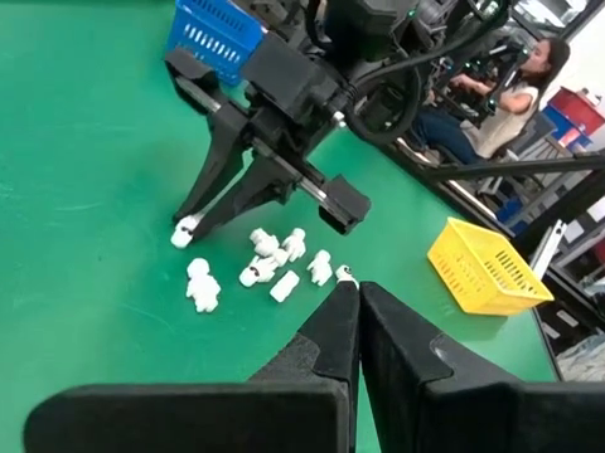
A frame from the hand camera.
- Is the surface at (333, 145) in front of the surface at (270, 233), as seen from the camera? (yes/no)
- no
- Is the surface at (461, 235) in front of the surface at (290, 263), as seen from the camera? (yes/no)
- no
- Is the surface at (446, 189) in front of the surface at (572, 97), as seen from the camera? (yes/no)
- yes
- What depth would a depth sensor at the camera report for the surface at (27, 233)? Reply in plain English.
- Close to 22.5 cm.
